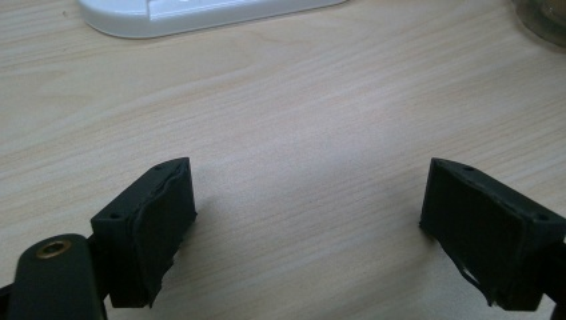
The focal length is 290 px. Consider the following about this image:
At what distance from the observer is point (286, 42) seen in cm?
14.6

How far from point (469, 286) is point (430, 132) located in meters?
0.060

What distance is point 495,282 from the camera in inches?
2.56

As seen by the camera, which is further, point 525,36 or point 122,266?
point 525,36

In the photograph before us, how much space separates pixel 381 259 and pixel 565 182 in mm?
81

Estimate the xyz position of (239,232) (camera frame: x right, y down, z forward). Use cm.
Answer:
(-1.5, 2.6, 10.2)

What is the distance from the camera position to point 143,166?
114mm

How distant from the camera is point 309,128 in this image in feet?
0.400

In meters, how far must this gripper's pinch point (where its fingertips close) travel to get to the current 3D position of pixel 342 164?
0.014

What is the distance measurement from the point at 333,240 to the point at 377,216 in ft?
0.061

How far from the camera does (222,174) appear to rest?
0.112 meters

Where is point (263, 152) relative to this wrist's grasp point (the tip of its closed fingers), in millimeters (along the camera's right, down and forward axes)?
(-18, -9, 4)

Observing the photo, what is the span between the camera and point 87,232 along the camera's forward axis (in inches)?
4.02

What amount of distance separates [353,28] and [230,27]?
0.064 m

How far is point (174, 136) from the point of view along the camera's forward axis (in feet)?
0.394

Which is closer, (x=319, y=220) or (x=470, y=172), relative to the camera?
(x=470, y=172)

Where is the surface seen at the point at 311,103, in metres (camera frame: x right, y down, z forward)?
(0.013, -0.025, 0.128)

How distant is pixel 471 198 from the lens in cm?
7.1

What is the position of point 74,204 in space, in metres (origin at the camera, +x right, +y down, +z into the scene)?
(-0.077, 0.017, 0.107)

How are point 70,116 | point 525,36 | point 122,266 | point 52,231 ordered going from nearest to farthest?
point 122,266 → point 52,231 → point 70,116 → point 525,36

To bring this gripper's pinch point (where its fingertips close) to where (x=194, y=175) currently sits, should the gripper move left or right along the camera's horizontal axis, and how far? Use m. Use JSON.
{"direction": "left", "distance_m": 0.045}

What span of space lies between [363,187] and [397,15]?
0.105 metres

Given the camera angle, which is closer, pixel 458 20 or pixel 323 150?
pixel 323 150

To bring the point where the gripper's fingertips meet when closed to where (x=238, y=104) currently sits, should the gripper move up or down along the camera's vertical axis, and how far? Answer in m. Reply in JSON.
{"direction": "up", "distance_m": 0.031}

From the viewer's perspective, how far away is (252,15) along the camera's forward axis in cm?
15.0

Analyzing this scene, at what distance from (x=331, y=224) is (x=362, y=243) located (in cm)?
1.2

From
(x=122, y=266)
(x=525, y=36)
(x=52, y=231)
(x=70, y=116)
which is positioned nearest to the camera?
(x=122, y=266)
